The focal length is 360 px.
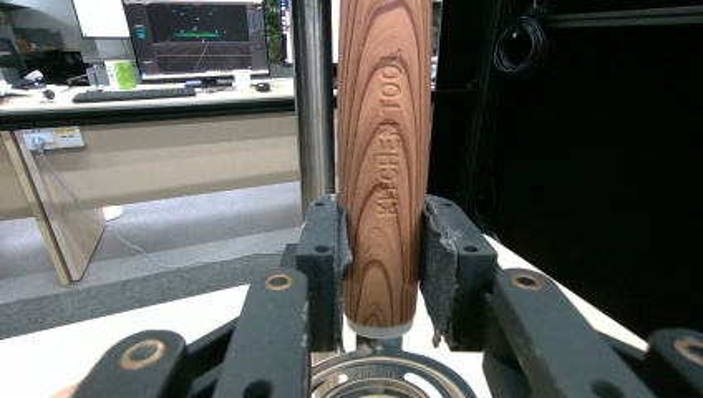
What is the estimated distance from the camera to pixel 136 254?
1.650 metres

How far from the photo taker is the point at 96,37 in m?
3.323

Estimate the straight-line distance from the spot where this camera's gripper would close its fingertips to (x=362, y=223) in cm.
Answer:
2.0

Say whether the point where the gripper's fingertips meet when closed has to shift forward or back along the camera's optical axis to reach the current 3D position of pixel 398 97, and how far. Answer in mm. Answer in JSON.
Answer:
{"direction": "back", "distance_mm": 26}

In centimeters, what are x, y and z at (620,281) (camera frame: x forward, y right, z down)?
(108.3, 81.7, 24.8)

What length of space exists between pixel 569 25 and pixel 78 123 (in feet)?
4.924

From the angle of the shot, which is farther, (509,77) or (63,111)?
(509,77)

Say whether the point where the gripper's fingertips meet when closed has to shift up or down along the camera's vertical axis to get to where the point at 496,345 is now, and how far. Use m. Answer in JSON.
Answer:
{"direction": "down", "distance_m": 0.022}

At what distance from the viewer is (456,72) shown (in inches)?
54.82

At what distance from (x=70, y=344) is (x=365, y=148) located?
50.2 centimetres

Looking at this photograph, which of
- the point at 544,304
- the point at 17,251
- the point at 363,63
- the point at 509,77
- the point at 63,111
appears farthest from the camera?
the point at 17,251

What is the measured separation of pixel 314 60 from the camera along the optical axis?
164 millimetres

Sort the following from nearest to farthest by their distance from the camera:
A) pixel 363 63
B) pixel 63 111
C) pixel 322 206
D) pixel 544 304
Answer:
pixel 544 304
pixel 363 63
pixel 322 206
pixel 63 111

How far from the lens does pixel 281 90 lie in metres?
1.567

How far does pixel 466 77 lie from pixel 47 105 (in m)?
1.451

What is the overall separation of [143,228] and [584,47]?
6.765ft

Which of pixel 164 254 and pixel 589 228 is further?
pixel 164 254

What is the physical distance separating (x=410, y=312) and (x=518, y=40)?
1426 mm

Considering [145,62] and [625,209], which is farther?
[145,62]

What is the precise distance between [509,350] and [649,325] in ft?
4.273

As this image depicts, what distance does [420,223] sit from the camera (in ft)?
0.323

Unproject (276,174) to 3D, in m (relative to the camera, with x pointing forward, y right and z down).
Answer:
(1.650, -0.346, -0.112)

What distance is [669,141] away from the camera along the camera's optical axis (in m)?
0.933

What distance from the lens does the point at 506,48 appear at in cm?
128.9

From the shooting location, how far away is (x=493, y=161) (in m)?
1.544

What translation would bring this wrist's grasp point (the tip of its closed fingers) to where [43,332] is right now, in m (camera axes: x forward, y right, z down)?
(0.319, -0.382, 0.154)

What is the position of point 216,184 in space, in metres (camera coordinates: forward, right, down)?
(1.560, -0.587, -0.063)
